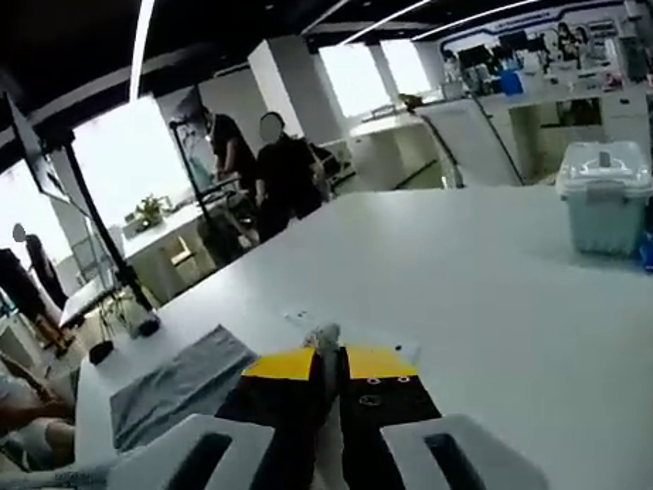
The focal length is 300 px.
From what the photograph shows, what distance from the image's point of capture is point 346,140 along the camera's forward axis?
3361mm

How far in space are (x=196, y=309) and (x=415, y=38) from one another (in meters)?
6.907

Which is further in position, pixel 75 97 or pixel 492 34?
pixel 492 34

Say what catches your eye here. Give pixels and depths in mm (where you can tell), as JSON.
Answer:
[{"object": "table", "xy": [489, 293], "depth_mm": 427}, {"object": "towel", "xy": [182, 383], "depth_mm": 483}, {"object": "flat white strip", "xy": [361, 334], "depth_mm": 472}, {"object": "lidded plastic box", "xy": [611, 191]}]

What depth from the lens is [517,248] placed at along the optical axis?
486mm

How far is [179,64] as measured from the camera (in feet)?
11.523

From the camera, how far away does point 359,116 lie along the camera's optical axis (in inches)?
196.68

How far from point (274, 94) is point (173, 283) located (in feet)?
10.212

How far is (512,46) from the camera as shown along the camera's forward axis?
11.772 feet

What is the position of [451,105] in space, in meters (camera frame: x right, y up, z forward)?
(0.407, 0.439, 0.829)

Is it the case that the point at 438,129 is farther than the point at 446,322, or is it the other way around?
the point at 438,129

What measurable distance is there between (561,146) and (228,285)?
3652mm

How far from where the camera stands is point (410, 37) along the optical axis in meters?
5.160

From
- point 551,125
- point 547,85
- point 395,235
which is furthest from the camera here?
point 551,125

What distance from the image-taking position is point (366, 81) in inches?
198.70

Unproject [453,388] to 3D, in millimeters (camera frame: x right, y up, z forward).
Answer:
(155, -180, 314)

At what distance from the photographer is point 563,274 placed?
0.373 m

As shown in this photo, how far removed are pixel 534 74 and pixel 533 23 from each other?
3715 mm
